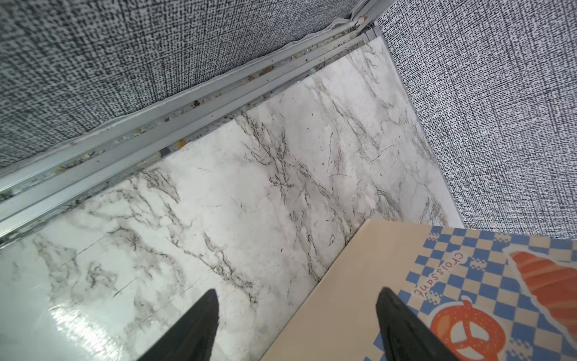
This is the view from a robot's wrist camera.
the spot at (x=240, y=223) range from camera: 9 inches
the spot at (x=493, y=174) z-depth: 19 inches
farther target (the spot at (x=357, y=97), the spot at (x=257, y=173)): the spot at (x=357, y=97)
range to the spot at (x=513, y=56): 14 inches
direct distance the spot at (x=240, y=223)–the spot at (x=136, y=167): 5 inches
Euclidean distance the spot at (x=513, y=56) to the spot at (x=357, y=97): 11 inches
measured depth of the spot at (x=136, y=167): 8 inches
